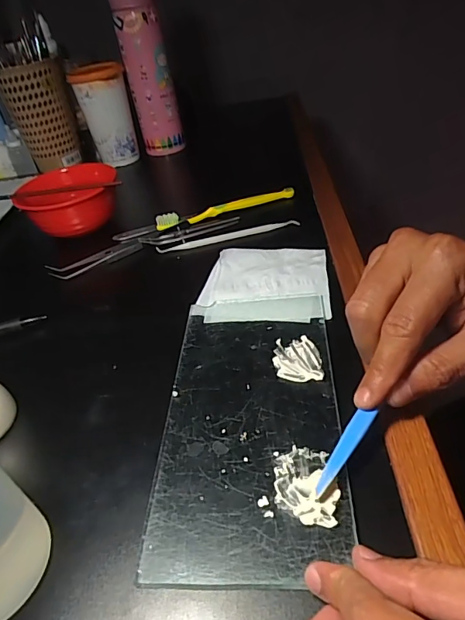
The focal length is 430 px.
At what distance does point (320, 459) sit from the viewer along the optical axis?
0.226 m

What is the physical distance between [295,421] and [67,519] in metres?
0.133

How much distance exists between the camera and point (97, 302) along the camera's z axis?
1.232 ft

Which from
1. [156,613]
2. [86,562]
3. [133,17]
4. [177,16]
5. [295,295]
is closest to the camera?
[156,613]

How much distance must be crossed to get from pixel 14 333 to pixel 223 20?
35.02 inches

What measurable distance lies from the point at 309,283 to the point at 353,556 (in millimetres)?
208

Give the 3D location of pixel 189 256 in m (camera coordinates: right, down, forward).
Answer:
(-0.042, -0.052, 0.421)

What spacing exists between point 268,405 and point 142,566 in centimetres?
10.6

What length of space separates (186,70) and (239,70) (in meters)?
0.135

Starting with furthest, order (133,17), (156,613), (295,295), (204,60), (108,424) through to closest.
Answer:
(204,60) → (133,17) → (295,295) → (108,424) → (156,613)

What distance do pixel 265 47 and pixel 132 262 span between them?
874 millimetres

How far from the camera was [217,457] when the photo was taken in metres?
0.237

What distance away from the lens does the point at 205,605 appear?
185 mm

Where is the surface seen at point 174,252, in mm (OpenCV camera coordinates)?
(-57, -57, 425)

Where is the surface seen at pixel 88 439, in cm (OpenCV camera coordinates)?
(-8.9, 8.0, 26.9)

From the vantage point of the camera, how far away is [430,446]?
0.740ft

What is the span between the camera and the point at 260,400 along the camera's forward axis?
26.4 cm

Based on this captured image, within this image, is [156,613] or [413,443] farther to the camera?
[413,443]

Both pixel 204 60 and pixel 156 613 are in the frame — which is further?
pixel 204 60

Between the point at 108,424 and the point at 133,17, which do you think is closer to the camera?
the point at 108,424

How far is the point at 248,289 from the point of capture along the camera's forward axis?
0.354 m

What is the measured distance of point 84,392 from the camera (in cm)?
30.1

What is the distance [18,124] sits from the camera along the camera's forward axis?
2.046ft
